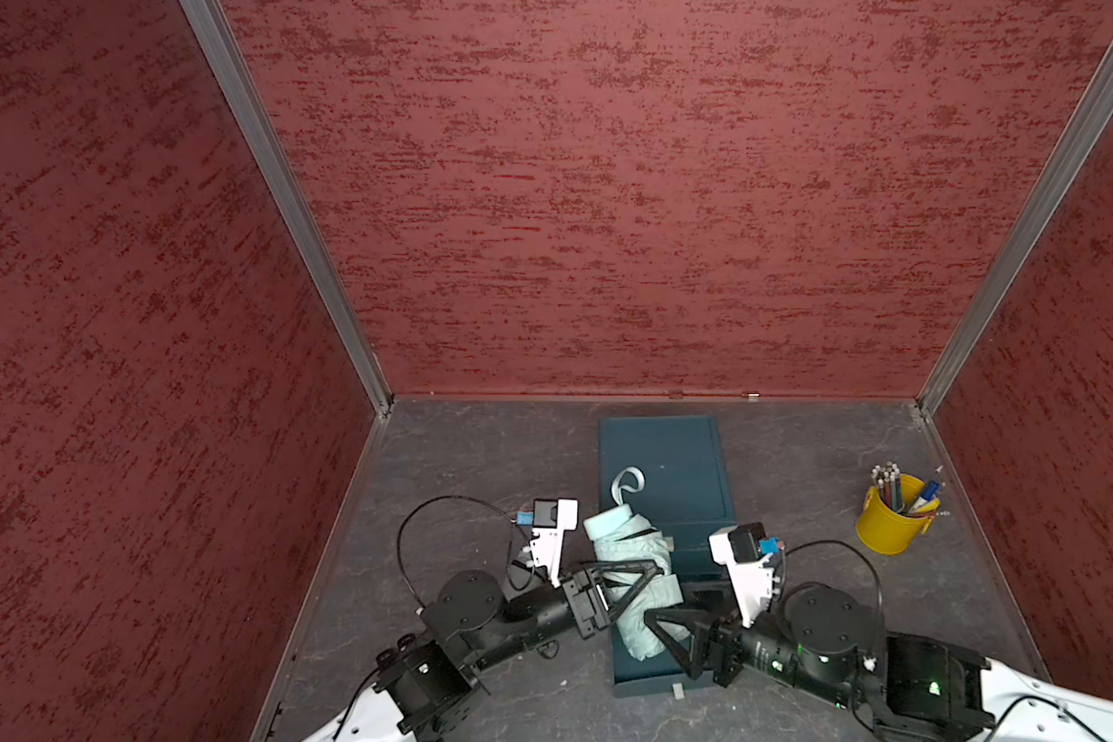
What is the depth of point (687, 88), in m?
0.794
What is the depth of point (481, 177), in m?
0.894
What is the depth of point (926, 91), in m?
0.803
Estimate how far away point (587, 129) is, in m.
0.838
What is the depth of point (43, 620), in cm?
54.8
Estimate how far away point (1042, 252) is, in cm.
94.0
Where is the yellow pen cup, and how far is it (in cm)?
(911, 487), 97.7 cm
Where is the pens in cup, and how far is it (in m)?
(888, 476), 0.894 m
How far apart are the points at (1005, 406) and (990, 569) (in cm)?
29.5
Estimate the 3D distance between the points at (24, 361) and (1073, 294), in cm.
129.6
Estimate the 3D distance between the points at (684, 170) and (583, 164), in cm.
15.6
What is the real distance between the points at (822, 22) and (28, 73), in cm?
85.6
